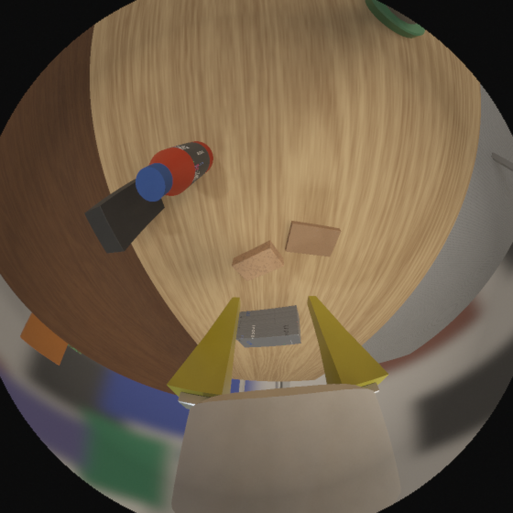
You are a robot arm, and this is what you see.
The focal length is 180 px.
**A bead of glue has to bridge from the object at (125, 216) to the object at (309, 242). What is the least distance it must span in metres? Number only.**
0.192

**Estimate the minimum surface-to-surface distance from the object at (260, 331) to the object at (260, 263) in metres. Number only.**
0.125

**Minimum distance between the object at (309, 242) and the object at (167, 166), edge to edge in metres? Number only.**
0.132

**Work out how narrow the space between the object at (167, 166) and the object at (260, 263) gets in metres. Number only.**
0.135

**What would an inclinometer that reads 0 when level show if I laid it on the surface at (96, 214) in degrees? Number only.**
1

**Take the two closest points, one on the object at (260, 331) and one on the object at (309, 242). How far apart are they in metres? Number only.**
0.155

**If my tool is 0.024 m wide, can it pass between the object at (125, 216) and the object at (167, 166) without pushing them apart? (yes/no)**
Yes

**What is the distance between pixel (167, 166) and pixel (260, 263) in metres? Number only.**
0.195

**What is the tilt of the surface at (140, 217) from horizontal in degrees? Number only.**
90

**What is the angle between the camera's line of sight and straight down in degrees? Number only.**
41

